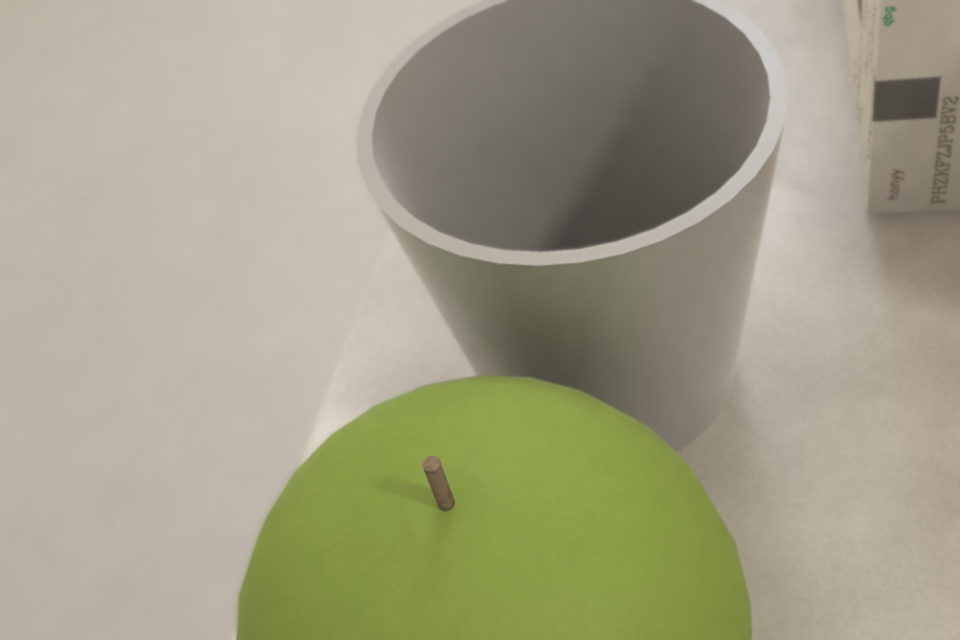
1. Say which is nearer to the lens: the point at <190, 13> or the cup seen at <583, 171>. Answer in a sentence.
The cup seen at <583, 171> is the nearer one.
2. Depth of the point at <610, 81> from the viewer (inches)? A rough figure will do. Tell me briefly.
Maybe 10 inches.
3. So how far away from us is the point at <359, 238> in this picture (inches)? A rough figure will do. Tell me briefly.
Close to 59 inches.
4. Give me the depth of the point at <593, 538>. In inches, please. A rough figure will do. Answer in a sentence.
The camera is 7 inches from the point at <593, 538>.
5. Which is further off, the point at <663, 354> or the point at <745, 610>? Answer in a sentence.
The point at <663, 354> sits farther back.
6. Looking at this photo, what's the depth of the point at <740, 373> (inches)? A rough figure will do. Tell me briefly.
Somewhere near 11 inches.
